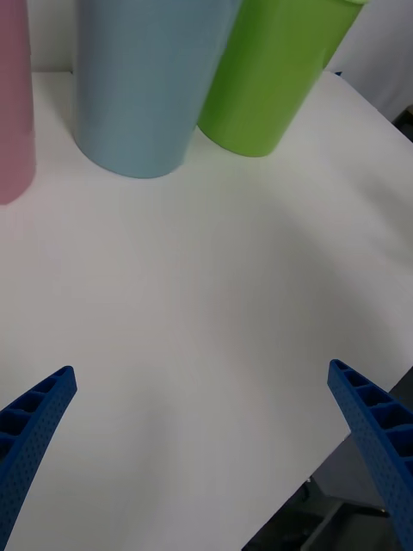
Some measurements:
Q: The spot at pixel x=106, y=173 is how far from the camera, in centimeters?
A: About 41.9 cm.
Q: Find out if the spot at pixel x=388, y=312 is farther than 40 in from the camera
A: No.
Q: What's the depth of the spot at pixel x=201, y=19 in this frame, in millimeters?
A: About 290 mm.
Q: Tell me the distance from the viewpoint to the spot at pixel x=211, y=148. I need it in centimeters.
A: About 51.7 cm.
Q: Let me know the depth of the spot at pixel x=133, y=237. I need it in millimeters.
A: About 379 mm.
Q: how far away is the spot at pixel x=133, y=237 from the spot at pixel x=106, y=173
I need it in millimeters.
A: About 103 mm.
